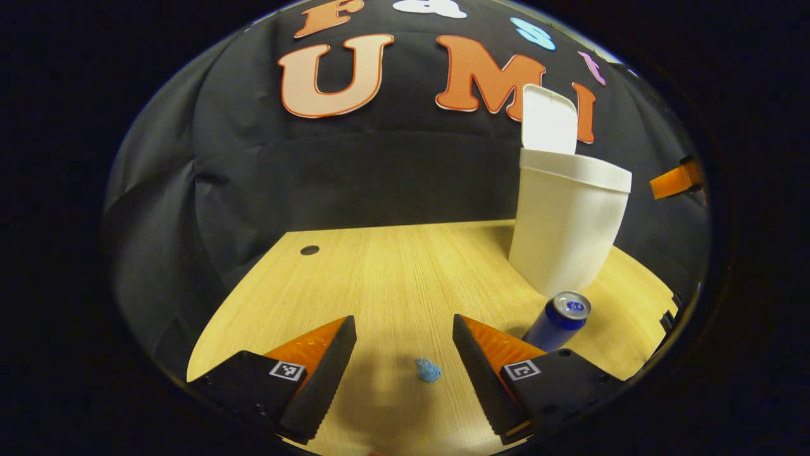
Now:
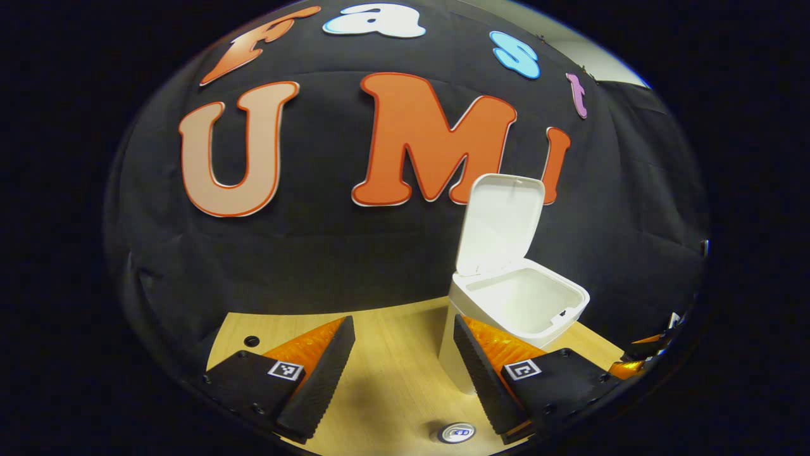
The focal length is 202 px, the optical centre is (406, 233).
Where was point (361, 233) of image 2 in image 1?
[441, 133]
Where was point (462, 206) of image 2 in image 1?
[517, 122]
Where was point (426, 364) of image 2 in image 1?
[497, 263]
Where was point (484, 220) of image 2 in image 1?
[534, 117]
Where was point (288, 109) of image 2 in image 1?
[387, 49]
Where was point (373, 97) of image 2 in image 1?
[446, 47]
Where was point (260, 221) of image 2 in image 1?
[354, 118]
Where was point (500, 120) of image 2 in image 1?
[534, 70]
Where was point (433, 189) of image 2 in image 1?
[494, 104]
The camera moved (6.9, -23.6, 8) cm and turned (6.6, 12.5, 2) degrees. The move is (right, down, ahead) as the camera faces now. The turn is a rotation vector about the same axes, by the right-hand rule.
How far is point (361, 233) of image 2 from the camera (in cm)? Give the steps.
Same point in image 1: (441, 133)
Lens distortion: too large to triangulate
Depth ≈ 41.5 cm
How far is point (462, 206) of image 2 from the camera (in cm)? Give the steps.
Same point in image 1: (517, 122)
Lens distortion: too large to triangulate
Depth ≈ 46.5 cm
